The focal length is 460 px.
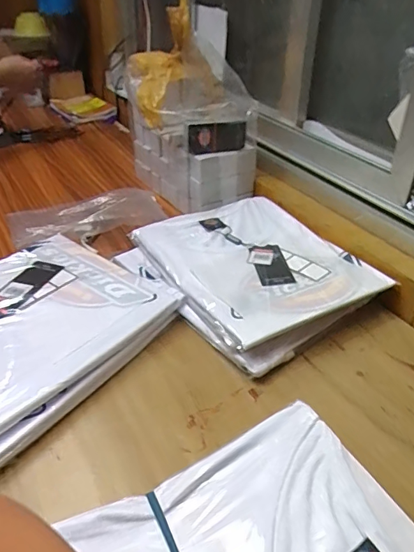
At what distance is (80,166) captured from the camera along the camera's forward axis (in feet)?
3.785

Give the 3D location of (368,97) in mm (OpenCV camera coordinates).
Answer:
(291, -322, 810)

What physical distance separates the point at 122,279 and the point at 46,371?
17.9cm

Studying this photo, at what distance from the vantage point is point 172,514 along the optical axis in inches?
14.32

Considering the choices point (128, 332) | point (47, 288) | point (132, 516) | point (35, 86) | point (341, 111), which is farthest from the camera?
point (35, 86)

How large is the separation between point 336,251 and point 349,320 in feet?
0.437

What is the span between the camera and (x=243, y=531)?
1.138ft

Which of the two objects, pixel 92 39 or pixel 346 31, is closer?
pixel 346 31

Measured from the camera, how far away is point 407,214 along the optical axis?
682 mm

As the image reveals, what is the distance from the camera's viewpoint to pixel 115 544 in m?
0.341

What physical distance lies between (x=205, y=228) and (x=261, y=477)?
0.472 m

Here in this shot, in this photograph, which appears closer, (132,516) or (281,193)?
(132,516)

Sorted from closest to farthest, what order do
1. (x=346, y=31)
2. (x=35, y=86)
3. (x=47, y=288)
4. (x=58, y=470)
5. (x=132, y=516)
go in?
(x=132, y=516)
(x=58, y=470)
(x=47, y=288)
(x=346, y=31)
(x=35, y=86)

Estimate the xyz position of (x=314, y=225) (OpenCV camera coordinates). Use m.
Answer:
(0.188, -0.088, 0.793)

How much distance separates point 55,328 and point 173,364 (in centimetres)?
15.2

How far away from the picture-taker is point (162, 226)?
0.773 metres

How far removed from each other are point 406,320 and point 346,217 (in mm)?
200

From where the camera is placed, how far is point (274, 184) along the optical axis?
86.7 cm

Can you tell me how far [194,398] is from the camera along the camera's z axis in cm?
53.0

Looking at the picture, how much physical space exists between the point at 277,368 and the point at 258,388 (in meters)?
0.040

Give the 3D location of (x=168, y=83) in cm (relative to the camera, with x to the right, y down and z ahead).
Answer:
(-6.9, -34.7, 81.6)

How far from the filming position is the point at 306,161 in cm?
83.5

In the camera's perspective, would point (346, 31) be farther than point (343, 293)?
Yes
